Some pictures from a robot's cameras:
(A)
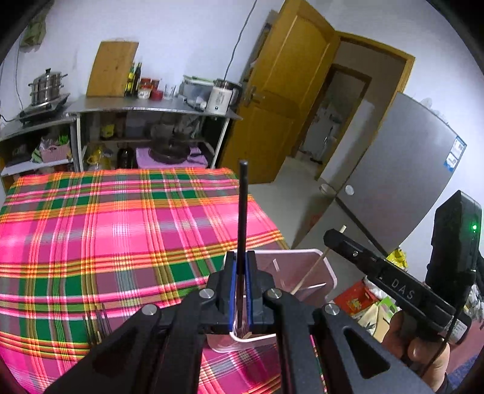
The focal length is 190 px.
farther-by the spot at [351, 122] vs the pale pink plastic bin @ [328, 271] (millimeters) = 1941
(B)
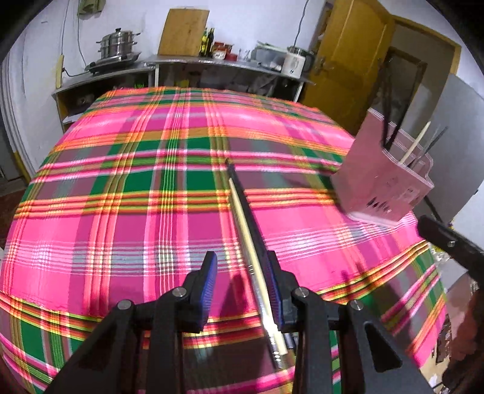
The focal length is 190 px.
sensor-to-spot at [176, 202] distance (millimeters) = 191
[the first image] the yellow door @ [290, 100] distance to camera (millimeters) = 1424
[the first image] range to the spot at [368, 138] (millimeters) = 2007
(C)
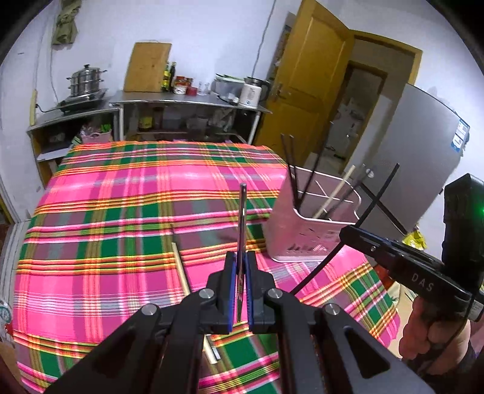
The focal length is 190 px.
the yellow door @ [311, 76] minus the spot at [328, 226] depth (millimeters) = 1021
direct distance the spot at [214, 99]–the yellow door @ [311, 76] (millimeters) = 930
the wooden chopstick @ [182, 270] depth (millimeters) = 260
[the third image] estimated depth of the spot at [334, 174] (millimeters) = 2682
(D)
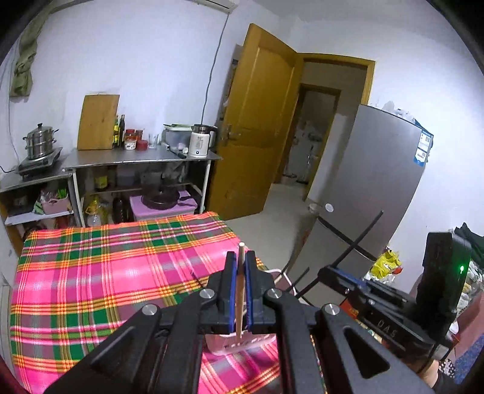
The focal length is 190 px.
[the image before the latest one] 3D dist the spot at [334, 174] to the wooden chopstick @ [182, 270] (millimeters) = 2980
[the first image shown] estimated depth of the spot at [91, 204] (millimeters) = 315
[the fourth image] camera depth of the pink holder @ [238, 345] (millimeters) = 283
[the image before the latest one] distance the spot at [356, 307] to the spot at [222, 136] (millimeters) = 1542
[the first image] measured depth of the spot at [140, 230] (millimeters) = 323
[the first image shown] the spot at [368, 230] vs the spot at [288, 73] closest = spot at [368, 230]
